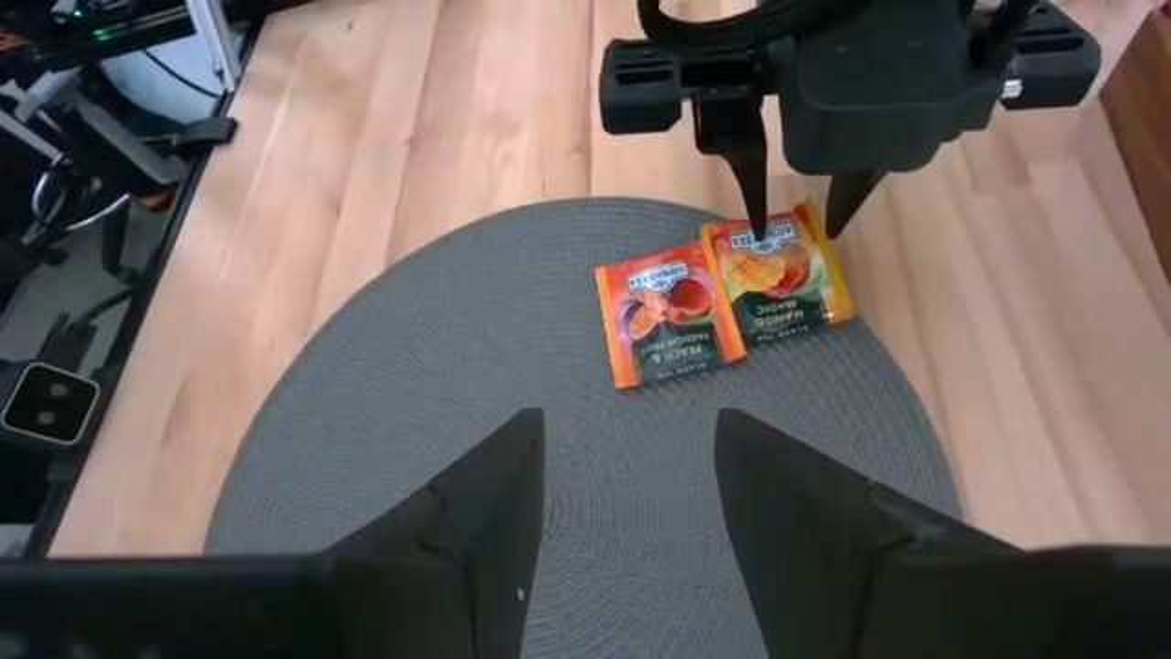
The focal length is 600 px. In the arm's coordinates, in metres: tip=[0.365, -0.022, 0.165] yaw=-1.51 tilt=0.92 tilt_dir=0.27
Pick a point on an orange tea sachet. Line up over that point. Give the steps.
Orange tea sachet: pixel (672, 335)
Where the gripper would land: (710, 572)
Gap right in the picture ≈ -0.006 m
Gap up in the picture ≈ 0.113 m
Picture right, in the arm's axes = (cos(yaw), sin(yaw)) = (cos(-1.51), sin(-1.51)) = (0.061, -0.998)
Picture up, in the arm's axes = (-sin(yaw), cos(yaw)) = (0.998, 0.061)
Move = gap right × picture right + gap up × picture up = -0.006 × (0.061, -0.998) + 0.113 × (0.998, 0.061) = (0.112, 0.013) m
New position = tip + move = (0.365, -0.022) + (0.112, 0.013) = (0.477, -0.009) m
Length of the move = √(0.112² + 0.013²) = 0.113 m
Lined up before the move (within 0.02 m)? 0.113 ≥ 0.02, so no
